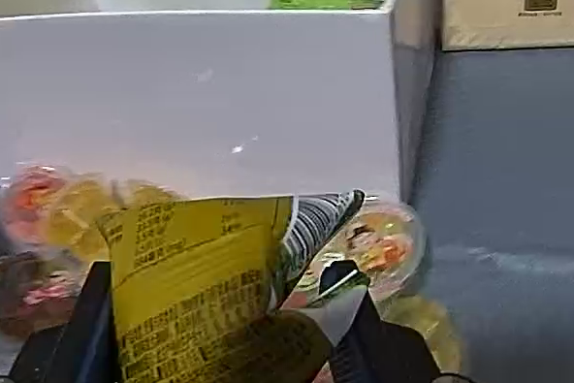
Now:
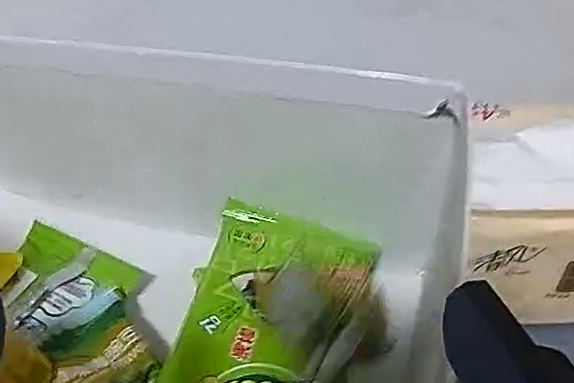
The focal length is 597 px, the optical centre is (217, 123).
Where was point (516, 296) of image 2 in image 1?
[494, 15]
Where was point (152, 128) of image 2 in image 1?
out of view
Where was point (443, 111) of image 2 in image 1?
out of view
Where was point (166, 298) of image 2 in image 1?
hidden
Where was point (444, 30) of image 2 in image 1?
out of view
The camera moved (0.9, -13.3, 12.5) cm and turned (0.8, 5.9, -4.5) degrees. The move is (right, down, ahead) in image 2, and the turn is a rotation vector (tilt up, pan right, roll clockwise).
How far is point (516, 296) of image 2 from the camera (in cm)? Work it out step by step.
In image 1: (494, 15)
Lens distortion: too large to triangulate
Depth ≈ 24.5 cm
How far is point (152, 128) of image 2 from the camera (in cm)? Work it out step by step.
In image 1: out of view, so can't triangulate
Depth ≈ 29.3 cm
